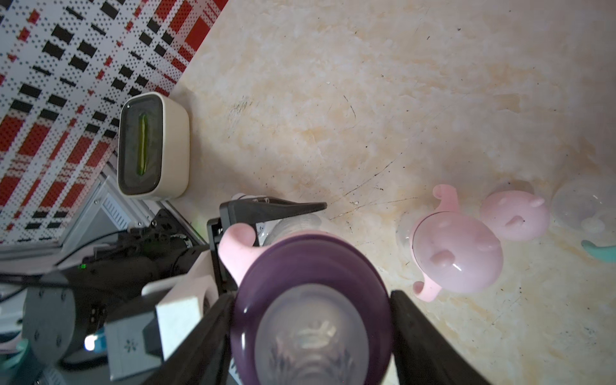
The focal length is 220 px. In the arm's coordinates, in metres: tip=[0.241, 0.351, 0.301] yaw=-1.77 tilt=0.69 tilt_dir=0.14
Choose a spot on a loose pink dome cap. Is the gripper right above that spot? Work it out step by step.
Loose pink dome cap: at (514, 215)
Where the gripper would land: (355, 252)
Gap right in the picture ≈ 0.209 m
Gap up in the picture ≈ 0.055 m
Picture right, in the arm's axes = (cos(yaw), sin(yaw)) = (cos(-1.77), sin(-1.77)) = (-0.198, -0.980)
Picture up, in the arm's axes = (-sin(yaw), cos(yaw)) = (0.980, -0.198)
Move = gap right × picture right + gap up × picture up = 0.209 × (-0.198, -0.980) + 0.055 × (0.980, -0.198) = (0.013, -0.216) m
Goal = tip + move = (0.241, 0.351) + (0.013, -0.216) = (0.254, 0.135) m
Length of the move = √(0.013² + (-0.216)²) = 0.216 m
Lined up (within 0.02 m)? 0.216 ≥ 0.02, so no
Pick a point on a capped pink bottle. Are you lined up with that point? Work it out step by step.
Capped pink bottle: at (456, 253)
Where the gripper would land: (355, 252)
Gap right in the picture ≈ 0.093 m
Gap up in the picture ≈ 0.018 m
Picture right, in the arm's axes = (cos(yaw), sin(yaw)) = (cos(-1.77), sin(-1.77)) = (-0.198, -0.980)
Picture up, in the arm's axes = (-sin(yaw), cos(yaw)) = (0.980, -0.198)
Move = gap right × picture right + gap up × picture up = 0.093 × (-0.198, -0.980) + 0.018 × (0.980, -0.198) = (-0.001, -0.095) m
Goal = tip + move = (0.241, 0.351) + (-0.001, -0.095) = (0.240, 0.256) m
Length of the move = √((-0.001)² + (-0.095)²) = 0.095 m
Lined up (within 0.02 m)? 0.095 ≥ 0.02, so no
